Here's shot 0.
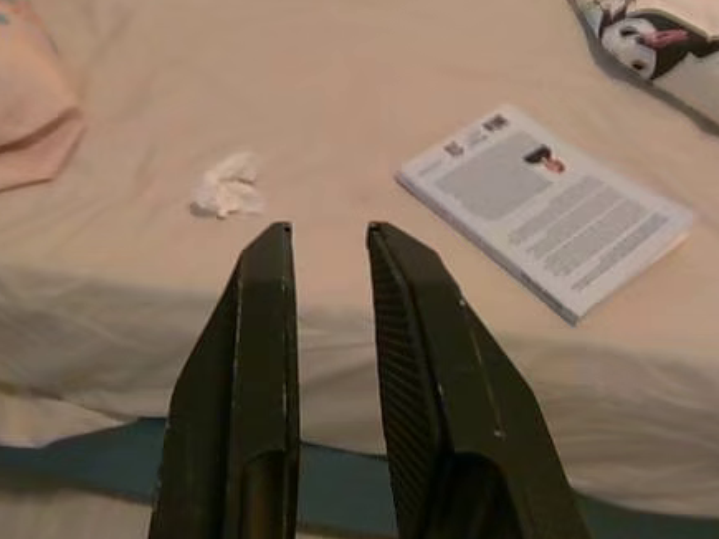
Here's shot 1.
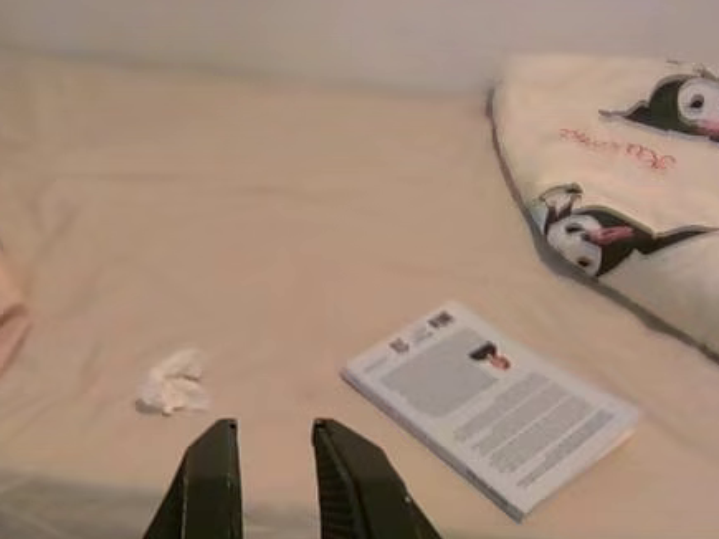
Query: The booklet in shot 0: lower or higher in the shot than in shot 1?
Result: higher
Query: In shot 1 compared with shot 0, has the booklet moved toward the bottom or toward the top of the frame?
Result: toward the bottom
